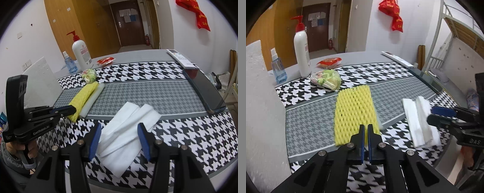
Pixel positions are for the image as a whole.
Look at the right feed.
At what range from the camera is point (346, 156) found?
6.1 centimetres

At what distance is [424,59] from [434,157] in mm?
2395

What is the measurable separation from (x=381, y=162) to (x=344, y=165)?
0.097 ft

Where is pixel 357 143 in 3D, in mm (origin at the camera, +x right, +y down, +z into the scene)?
(-7, 38, 79)

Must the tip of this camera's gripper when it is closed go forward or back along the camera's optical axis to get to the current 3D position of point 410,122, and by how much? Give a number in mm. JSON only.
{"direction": "forward", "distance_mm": 36}

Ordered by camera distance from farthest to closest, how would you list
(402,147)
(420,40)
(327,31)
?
(327,31)
(420,40)
(402,147)

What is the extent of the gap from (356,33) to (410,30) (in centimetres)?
100.8

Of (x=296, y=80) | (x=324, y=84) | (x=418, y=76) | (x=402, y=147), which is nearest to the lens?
(x=402, y=147)

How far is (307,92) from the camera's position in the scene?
19.3 centimetres

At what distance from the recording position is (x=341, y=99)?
0.562 feet

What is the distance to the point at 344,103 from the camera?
163 mm

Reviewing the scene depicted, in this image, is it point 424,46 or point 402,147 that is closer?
point 402,147

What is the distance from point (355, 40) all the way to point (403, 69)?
4.727 ft

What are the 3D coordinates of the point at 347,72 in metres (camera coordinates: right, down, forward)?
(-0.055, -0.095, 0.268)

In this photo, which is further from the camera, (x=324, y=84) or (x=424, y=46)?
(x=424, y=46)

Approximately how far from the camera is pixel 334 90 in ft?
0.662

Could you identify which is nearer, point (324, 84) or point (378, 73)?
point (324, 84)

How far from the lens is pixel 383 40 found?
1.155 meters

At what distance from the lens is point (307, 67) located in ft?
0.735

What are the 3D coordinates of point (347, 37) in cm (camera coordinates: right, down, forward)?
(-40.0, -143.6, 157.7)

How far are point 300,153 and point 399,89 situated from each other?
26.8 centimetres

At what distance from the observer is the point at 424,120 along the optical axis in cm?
16.5

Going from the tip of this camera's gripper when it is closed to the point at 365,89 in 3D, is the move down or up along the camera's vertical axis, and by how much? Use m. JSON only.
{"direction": "up", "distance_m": 0.061}

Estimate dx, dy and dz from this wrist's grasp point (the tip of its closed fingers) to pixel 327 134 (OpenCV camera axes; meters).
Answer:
(-0.061, 0.016, 0.004)

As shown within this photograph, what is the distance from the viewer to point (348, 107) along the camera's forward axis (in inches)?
6.15

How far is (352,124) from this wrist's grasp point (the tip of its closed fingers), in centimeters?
2.0

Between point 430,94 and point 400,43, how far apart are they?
156.1 centimetres
